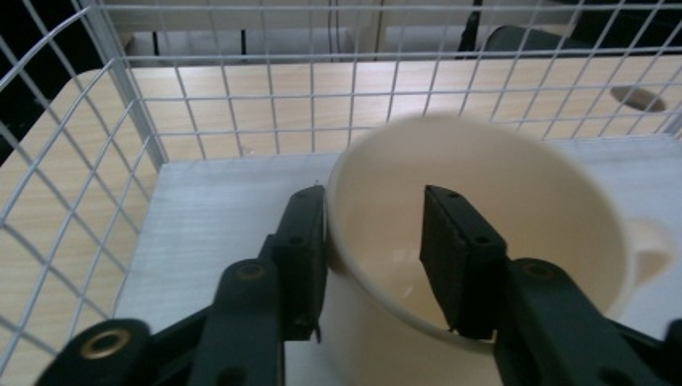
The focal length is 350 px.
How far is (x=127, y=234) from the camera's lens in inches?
8.48

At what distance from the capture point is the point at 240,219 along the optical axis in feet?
0.697

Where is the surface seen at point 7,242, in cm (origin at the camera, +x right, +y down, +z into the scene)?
(-20.1, 2.9, 20.9)

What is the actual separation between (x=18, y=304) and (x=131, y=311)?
67 millimetres

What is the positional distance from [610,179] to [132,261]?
31.3cm

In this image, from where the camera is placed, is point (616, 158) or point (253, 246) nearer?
point (253, 246)

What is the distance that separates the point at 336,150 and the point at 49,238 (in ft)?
0.644

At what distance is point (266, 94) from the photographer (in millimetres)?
326

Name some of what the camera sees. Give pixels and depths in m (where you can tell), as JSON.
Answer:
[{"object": "pale shelf", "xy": [217, 217], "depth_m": 0.213}, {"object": "cream mug", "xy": [499, 209]}]

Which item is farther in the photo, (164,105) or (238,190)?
(164,105)

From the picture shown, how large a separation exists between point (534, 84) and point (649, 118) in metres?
0.100

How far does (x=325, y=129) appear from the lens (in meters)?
0.239

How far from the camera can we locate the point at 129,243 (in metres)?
0.211

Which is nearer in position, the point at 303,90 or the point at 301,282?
the point at 301,282

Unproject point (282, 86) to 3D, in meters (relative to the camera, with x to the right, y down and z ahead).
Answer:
(-0.057, -0.103, 0.336)

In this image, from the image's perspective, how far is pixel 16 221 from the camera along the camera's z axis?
221mm

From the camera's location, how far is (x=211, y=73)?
346mm

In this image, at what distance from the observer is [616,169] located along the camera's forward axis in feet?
0.823
